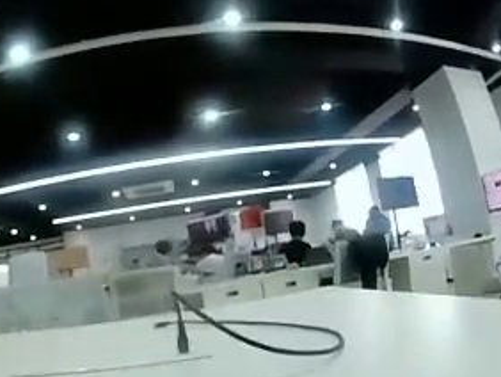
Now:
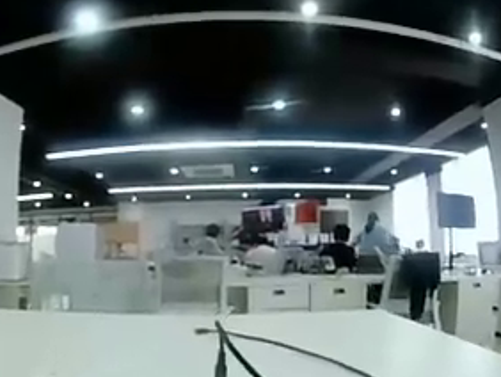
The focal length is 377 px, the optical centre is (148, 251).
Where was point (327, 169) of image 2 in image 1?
[267, 173]
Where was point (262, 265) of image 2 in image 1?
[212, 272]
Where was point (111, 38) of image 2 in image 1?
[44, 68]
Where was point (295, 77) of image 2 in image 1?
[227, 86]
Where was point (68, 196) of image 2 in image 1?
[14, 232]
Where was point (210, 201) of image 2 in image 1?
[155, 220]
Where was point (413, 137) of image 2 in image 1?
[347, 129]
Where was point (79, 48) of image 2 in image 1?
[14, 81]
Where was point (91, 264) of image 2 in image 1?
[46, 286]
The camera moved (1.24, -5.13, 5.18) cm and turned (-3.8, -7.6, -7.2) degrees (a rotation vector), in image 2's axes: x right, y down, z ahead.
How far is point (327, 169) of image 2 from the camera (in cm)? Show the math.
Same point in image 1: (267, 173)
Lens distortion: too large to triangulate
Estimated depth ≈ 535.7 cm
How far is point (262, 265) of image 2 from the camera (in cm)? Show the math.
Same point in image 1: (212, 272)
Lens distortion: small
Without the rotation = (212, 272) rotated by (3.8, 7.6, 7.2) degrees = (263, 259)
Disparity in y = 259 - 265 = -6 px, too small to triangulate
Estimated depth ≈ 317.4 cm
